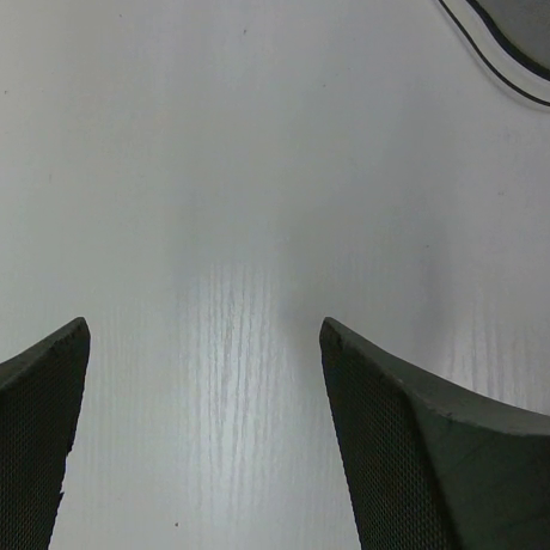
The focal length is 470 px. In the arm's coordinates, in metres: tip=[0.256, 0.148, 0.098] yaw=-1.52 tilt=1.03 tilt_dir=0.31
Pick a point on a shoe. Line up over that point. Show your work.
Shoe: pixel (525, 26)
Where the gripper would land: (274, 324)
Gap right in the image ≈ 0.106 m
Gap up in the image ≈ 0.106 m
Image right, in the arm's axes = (cos(yaw), sin(yaw)) = (cos(-1.52), sin(-1.52)) = (0.051, -0.999)
Image up, in the arm's axes = (-sin(yaw), cos(yaw)) = (0.999, 0.051)
Move = gap right × image right + gap up × image up = 0.106 × (0.051, -0.999) + 0.106 × (0.999, 0.051) = (0.111, -0.100) m
Goal = tip + move = (0.256, 0.148) + (0.111, -0.100) = (0.367, 0.048) m
Distance to move = √(0.111² + (-0.100)²) = 0.149 m
Already lined up (within 0.02 m)? 0.149 ≥ 0.02, so no
